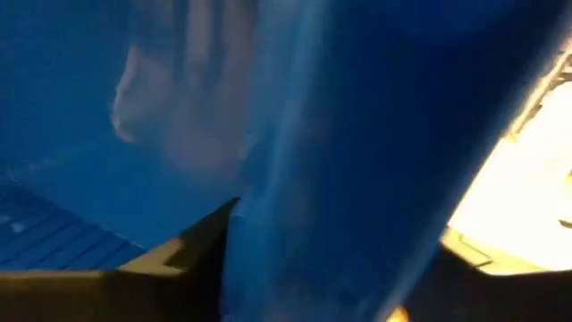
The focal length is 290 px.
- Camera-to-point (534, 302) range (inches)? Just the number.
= 1.8
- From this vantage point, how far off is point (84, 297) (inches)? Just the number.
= 1.4
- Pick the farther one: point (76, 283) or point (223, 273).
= point (223, 273)
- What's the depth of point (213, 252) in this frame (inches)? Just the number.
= 2.7
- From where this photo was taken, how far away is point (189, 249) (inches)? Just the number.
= 2.6
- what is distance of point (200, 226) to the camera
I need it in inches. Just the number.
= 3.1
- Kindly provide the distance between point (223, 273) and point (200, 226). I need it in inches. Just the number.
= 0.5
